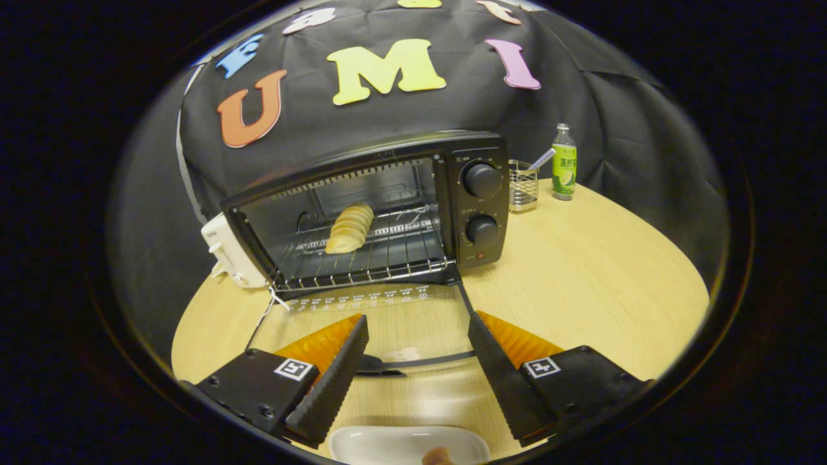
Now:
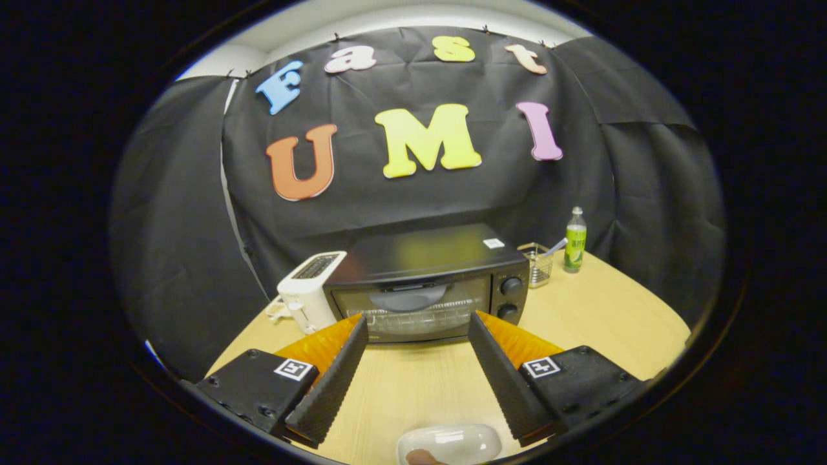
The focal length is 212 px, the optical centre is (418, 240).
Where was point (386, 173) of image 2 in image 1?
[336, 101]
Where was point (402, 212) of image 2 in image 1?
[353, 139]
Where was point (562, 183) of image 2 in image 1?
[542, 116]
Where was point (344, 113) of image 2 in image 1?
[296, 60]
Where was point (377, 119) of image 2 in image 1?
[329, 57]
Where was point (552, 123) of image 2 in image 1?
[527, 60]
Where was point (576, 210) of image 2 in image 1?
[561, 126]
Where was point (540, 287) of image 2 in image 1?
[525, 212]
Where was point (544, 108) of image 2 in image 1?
[517, 47]
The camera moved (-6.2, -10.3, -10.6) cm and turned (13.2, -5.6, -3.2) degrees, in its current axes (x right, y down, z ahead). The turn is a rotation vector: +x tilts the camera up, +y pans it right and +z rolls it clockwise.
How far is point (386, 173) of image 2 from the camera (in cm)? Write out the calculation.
In image 1: (336, 101)
Lens distortion: too large to triangulate
Depth by eye ≈ 69.4 cm
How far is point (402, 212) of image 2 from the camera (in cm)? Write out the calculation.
In image 1: (353, 139)
Lens distortion: too large to triangulate
Depth by eye ≈ 71.1 cm
